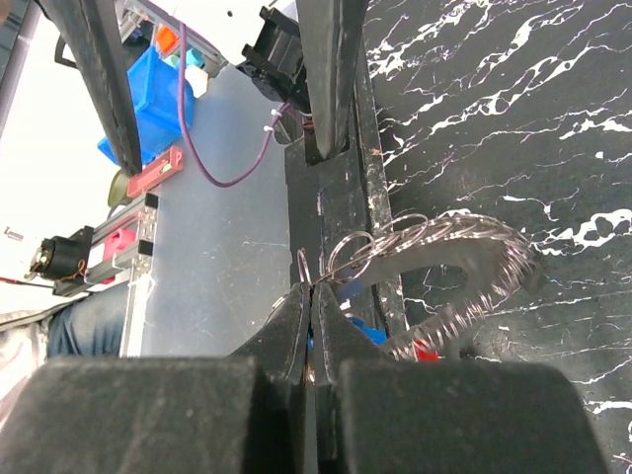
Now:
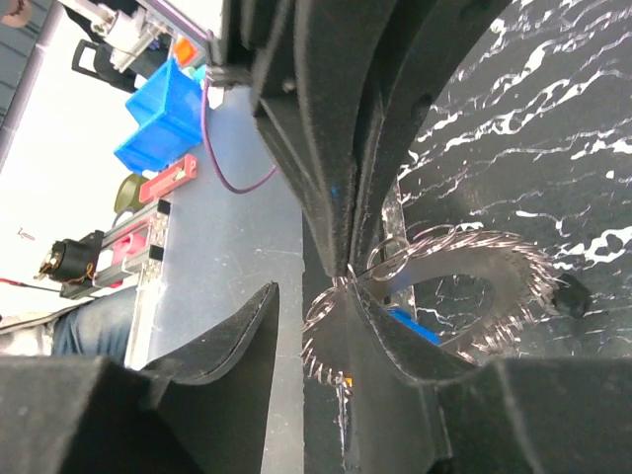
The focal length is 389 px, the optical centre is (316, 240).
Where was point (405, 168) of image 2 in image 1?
[390, 154]
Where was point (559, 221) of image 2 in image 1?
[547, 205]
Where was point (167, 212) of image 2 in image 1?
[155, 206]
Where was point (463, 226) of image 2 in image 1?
[450, 213]
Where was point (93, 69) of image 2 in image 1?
[75, 60]
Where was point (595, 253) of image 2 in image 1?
[585, 237]
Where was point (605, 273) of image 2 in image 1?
[595, 258]
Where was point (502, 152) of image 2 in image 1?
[489, 134]
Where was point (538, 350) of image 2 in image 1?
[527, 339]
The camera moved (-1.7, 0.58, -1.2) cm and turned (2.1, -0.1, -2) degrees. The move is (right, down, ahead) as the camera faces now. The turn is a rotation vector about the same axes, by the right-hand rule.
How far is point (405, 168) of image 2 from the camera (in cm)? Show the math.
In image 1: (390, 154)
Lens distortion: small
Without the rotation = (390, 154) rotated by (-2.1, 0.1, 2) degrees = (393, 171)
Disparity in x = 393 - 405 = -12 px
Pixels from centre = 393 - 316 = 77 px
Depth = (focal length * move right - pixels from centre * move ahead) / disparity = (389 * (-1.7) - 77 * (-1.2)) / (-12) = (-661.3 - (-92.4)) / (-12) = -568.9 / (-12) = 47.4 cm
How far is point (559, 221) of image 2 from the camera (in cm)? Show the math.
In image 1: (547, 205)
Lens distortion: small
Without the rotation = (547, 205) rotated by (-2.1, 0.1, 2) degrees = (548, 227)
Disparity in x = 548 - 559 = -11 px
Pixels from centre = 548 - 316 = 232 px
Depth = (focal length * move right - pixels from centre * move ahead) / disparity = (389 * (-1.7) - 232 * (-1.2)) / (-11) = (-661.3 - (-278.4)) / (-11) = -382.9 / (-11) = 34.8 cm
